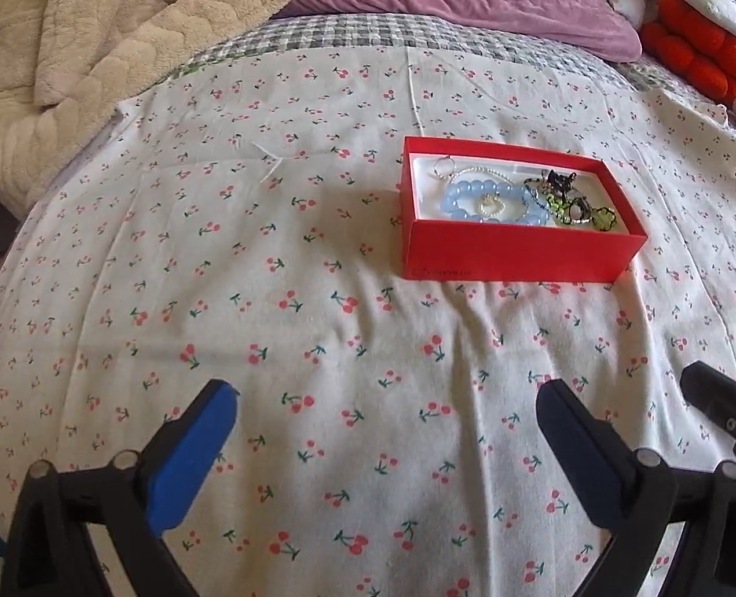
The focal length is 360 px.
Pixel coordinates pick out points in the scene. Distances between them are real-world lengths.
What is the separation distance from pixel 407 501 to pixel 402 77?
42.1 centimetres

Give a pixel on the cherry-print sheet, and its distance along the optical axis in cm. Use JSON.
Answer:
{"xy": [340, 381], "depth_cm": 20.6}

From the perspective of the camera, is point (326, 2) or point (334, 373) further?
point (326, 2)

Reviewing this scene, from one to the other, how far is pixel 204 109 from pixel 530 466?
18.87 inches

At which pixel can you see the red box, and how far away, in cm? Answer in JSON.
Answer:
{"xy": [506, 257], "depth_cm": 22.2}

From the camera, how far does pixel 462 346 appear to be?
0.722ft

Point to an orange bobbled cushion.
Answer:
[708, 48]

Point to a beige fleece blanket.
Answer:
[109, 16]

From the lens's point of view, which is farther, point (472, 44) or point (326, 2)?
point (326, 2)

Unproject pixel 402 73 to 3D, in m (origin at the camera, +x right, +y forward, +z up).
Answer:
(0.039, 0.364, 0.269)

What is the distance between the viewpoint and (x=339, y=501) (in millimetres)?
167

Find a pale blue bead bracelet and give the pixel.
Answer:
(483, 199)

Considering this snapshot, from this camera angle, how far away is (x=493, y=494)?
169mm

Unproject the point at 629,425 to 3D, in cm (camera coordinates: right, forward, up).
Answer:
(16.8, 17.5, -8.5)

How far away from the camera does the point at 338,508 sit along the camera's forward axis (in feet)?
0.541

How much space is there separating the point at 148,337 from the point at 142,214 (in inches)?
5.44

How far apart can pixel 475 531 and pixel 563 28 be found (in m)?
0.797

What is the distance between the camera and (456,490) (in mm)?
172

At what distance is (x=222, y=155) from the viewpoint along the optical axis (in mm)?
308

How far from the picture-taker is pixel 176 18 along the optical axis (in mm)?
393

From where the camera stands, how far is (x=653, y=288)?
0.237 metres

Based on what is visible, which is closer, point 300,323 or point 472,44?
point 300,323
